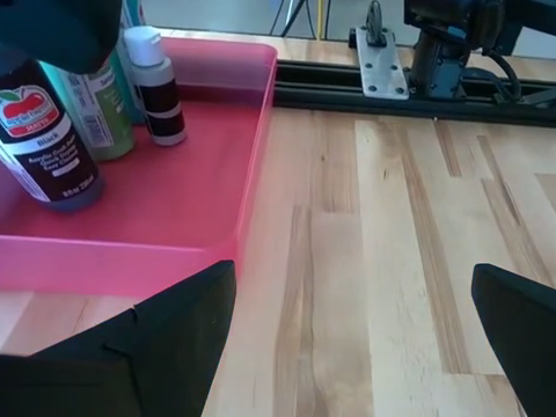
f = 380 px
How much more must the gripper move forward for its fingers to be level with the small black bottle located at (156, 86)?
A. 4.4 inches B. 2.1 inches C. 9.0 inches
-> C
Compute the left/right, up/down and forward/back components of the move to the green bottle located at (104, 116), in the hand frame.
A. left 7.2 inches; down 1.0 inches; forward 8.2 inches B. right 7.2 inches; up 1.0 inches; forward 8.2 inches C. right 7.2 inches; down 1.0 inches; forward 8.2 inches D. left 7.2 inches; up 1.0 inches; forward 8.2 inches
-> D
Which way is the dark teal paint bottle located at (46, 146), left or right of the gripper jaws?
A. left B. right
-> A
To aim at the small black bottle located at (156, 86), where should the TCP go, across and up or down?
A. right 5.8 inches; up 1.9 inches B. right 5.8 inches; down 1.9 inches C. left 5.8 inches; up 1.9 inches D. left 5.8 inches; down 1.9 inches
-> C
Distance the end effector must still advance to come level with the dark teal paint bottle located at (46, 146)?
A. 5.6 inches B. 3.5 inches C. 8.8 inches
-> A
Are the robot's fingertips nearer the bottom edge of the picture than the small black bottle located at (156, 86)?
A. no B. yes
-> B
